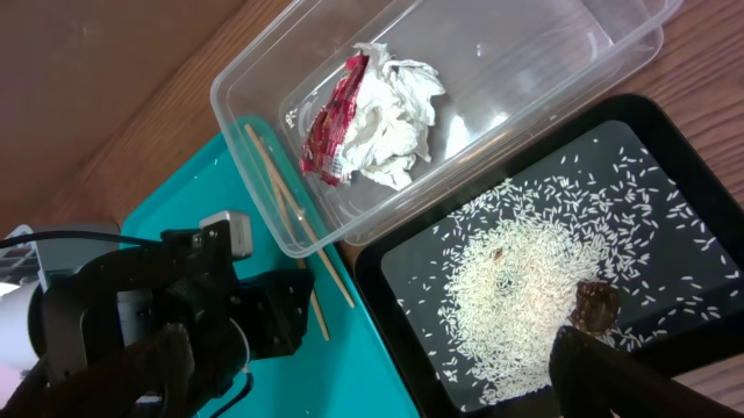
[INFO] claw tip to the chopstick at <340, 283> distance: 29.8cm.
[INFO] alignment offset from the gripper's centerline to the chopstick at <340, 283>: Left: 3.1cm, down: 16.2cm.
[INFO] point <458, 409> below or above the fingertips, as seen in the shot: Below.
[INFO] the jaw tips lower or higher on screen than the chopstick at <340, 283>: Lower.
